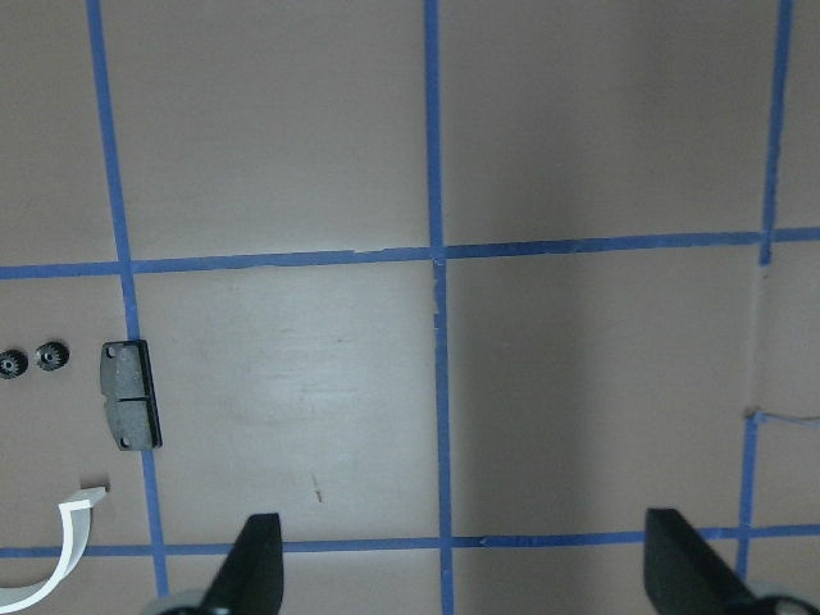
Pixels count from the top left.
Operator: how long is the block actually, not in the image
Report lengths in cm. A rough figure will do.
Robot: ~9 cm
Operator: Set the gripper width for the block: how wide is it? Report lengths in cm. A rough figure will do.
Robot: ~4 cm
